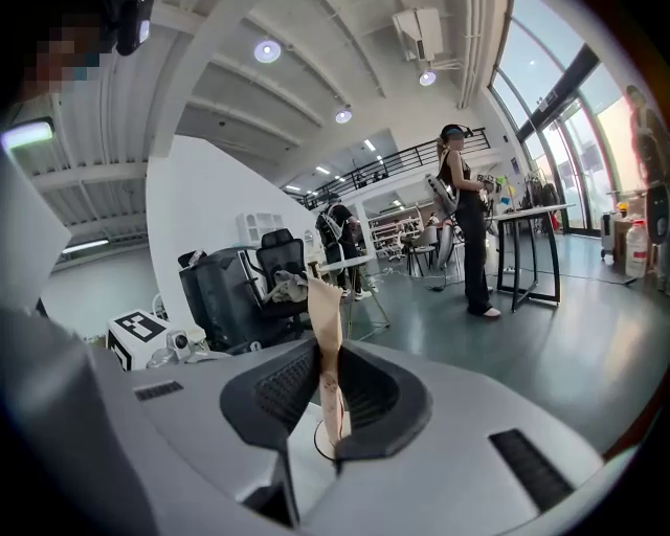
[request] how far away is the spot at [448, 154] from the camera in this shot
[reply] Approximately 0.95 metres.
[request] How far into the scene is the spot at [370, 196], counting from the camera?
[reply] That's 5.57 metres.
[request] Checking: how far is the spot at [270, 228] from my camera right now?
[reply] I'd say 3.17 metres.
